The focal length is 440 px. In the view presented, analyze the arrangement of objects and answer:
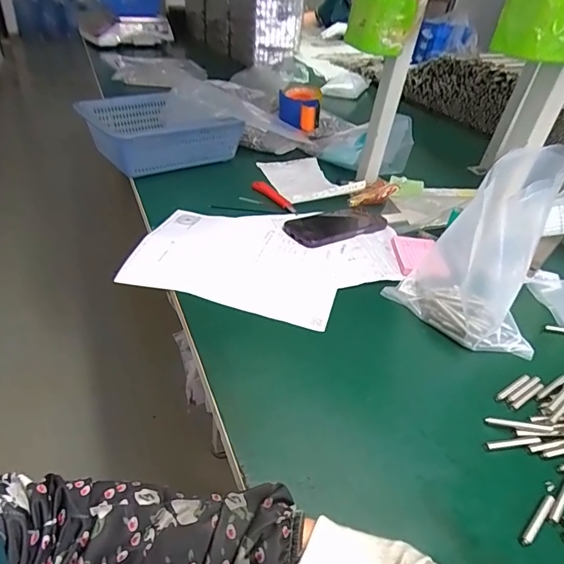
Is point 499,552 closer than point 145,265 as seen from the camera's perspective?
Yes

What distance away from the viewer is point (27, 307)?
6.351 feet

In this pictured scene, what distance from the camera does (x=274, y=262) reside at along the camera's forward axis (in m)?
0.65

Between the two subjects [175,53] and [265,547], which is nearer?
[265,547]

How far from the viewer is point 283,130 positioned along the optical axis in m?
1.08

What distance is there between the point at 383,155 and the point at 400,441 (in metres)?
0.66

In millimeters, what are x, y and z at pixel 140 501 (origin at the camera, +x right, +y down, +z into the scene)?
(-100, 154, 289)

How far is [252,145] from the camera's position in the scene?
1.06 m

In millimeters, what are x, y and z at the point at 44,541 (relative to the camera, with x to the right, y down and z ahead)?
(-147, 161, 247)

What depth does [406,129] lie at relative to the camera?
95.5 cm

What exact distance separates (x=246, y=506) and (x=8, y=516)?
15.1cm

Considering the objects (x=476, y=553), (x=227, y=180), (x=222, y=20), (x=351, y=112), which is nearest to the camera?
(x=476, y=553)

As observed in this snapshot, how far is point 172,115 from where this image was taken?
1.00 m

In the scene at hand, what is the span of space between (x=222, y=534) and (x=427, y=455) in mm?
226

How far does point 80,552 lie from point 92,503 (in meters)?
0.03

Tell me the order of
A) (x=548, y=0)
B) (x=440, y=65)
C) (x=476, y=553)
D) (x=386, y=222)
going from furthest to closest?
(x=440, y=65) → (x=386, y=222) → (x=548, y=0) → (x=476, y=553)

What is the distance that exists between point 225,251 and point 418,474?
1.302 ft

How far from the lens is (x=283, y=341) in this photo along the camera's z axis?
0.52m

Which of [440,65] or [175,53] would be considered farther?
[175,53]

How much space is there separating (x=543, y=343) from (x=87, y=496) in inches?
22.00

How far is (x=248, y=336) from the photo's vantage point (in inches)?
20.87

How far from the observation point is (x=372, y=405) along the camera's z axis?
1.517ft

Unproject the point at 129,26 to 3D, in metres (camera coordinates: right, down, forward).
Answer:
(-0.698, -1.155, 2.046)
